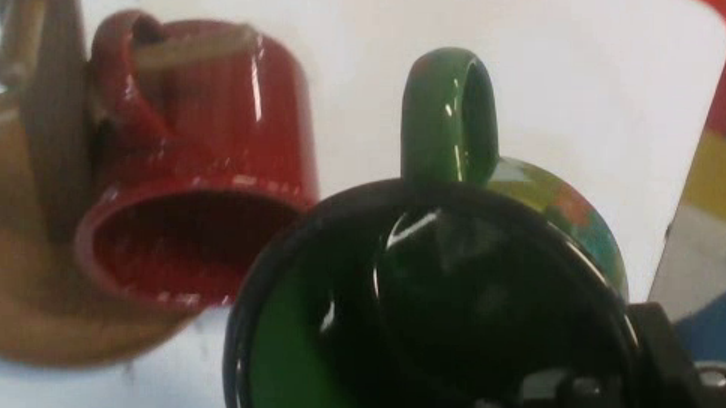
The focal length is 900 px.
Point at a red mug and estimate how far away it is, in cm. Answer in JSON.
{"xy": [203, 141], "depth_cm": 33.2}
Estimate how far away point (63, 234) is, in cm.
40.5
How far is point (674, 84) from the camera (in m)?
0.594
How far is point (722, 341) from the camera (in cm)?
97.6
